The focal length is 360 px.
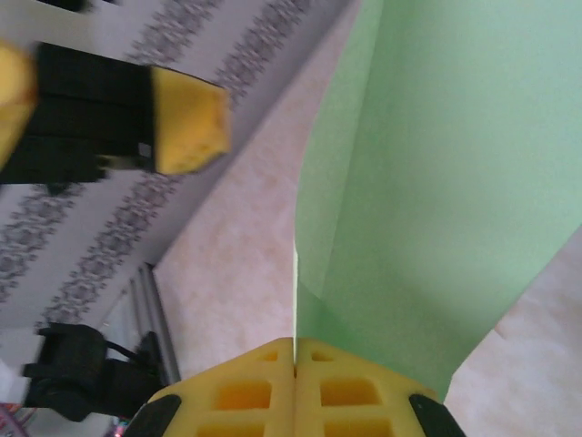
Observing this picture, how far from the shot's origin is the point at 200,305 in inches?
19.54

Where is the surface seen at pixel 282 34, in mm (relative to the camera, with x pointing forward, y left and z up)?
(695, 17, 367)

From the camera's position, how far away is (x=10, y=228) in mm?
604

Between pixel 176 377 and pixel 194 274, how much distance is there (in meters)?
0.157

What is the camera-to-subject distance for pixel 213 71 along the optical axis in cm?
66.3

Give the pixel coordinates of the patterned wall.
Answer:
[82, 246]

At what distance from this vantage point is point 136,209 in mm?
689

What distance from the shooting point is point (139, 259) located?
0.726 m

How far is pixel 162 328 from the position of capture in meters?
0.540

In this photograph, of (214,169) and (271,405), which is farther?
(214,169)

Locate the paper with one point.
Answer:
(436, 181)

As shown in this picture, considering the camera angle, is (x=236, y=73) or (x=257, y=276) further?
(x=236, y=73)

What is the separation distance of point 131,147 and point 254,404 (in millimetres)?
174

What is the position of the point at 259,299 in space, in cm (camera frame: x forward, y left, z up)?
(41.5, 3.7, -8.9)

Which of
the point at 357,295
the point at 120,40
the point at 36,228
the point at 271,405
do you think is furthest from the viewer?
the point at 36,228

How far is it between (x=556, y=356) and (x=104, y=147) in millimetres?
279

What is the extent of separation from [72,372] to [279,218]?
287 millimetres

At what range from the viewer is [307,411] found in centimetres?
5.9

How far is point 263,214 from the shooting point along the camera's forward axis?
0.501 meters
